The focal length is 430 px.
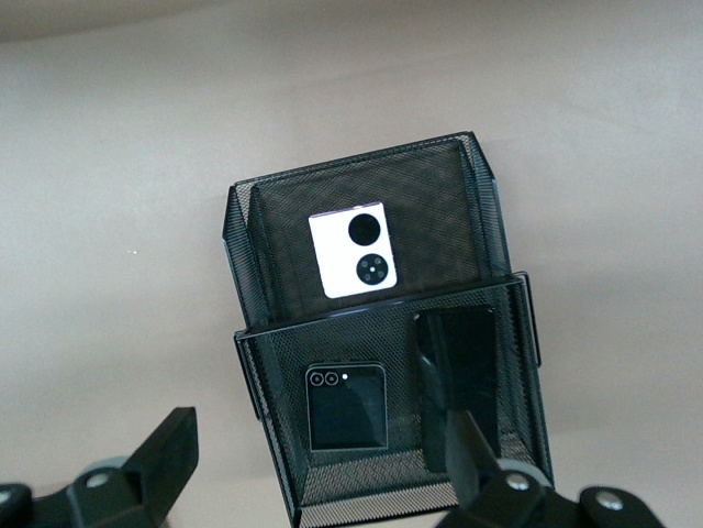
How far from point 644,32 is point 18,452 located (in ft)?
3.016

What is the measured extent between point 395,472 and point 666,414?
35.4cm

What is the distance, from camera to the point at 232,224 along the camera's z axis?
0.399 metres

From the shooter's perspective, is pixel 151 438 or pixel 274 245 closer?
pixel 151 438

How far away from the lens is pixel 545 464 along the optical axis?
388mm

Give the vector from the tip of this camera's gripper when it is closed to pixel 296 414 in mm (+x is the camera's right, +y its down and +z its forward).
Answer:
(-49, 93, 273)

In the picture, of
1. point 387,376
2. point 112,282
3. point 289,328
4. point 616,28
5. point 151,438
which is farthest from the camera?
point 112,282

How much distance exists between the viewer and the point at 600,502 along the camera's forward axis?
96mm

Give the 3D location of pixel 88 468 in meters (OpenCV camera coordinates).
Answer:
(-0.356, 0.271, 0.564)

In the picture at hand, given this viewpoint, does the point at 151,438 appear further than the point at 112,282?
No

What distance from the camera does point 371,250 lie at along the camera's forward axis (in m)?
0.417

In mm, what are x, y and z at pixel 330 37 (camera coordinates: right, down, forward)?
(-27, -252, 469)

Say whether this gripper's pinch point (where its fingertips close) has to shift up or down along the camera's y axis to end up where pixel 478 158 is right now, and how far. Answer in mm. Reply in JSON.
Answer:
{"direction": "up", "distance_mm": 159}

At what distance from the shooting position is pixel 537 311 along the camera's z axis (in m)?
0.508

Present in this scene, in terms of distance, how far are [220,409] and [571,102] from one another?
55.7 centimetres

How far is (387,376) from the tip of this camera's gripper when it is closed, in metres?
0.241

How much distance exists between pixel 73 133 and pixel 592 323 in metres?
0.657

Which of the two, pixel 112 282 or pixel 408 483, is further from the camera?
pixel 112 282

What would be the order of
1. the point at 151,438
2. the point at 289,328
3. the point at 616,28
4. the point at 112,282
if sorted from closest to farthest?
the point at 151,438, the point at 289,328, the point at 616,28, the point at 112,282

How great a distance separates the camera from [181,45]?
0.476m

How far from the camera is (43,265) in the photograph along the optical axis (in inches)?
20.55

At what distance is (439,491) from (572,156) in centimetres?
38.4

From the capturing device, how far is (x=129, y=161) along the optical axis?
1.633ft

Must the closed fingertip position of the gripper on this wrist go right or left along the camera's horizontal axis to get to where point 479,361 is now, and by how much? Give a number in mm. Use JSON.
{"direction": "right", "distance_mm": 121}

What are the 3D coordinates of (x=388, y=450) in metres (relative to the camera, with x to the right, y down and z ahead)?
(0.035, 0.190, 0.437)

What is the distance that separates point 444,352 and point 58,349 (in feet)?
1.597

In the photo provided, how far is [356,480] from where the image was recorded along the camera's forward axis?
44.0 cm
